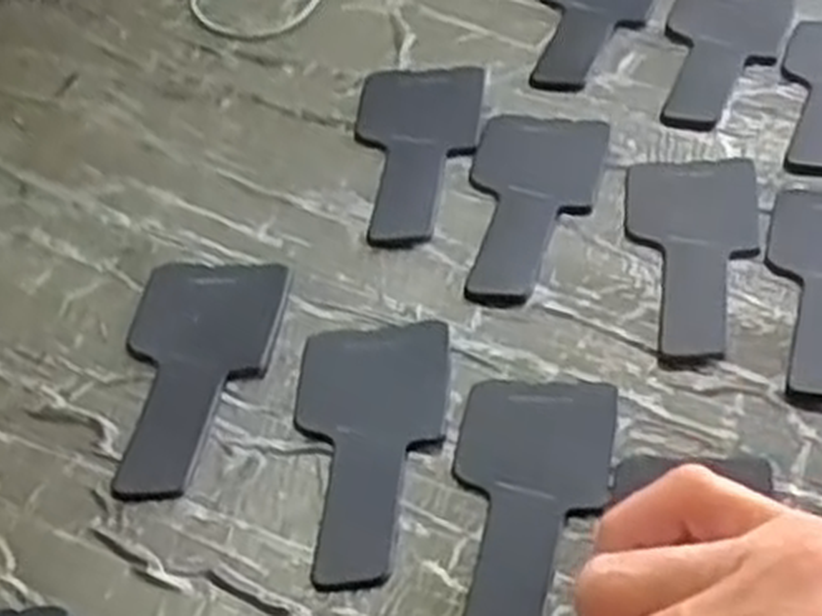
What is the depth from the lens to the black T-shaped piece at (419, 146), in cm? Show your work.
Edges: (408, 70), (408, 245)
Real span across the line of sight ≈ 6.5 cm
Apparent span = 245 - 70 = 175 px
Focal length ≈ 1160 px
Distance = focal length · real span / apparent span = 1160 · 6.5 / 175 = 43.1 cm
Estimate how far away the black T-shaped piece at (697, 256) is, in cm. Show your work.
Edges: (691, 162), (691, 359)
Real span across the line of sight ≈ 6.8 cm
Apparent span = 359 - 162 = 197 px
Distance = focal length · real span / apparent span = 1160 · 6.8 / 197 = 40.0 cm
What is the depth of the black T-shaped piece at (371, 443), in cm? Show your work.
Edges: (370, 330), (370, 585)
Real span across the line of sight ≈ 7.7 cm
Apparent span = 585 - 330 = 255 px
Distance = focal length · real span / apparent span = 1160 · 7.7 / 255 = 35.0 cm
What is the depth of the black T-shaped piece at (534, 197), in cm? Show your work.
Edges: (520, 116), (520, 304)
Real span across the line of sight ≈ 6.7 cm
Apparent span = 304 - 116 = 188 px
Distance = focal length · real span / apparent span = 1160 · 6.7 / 188 = 41.3 cm
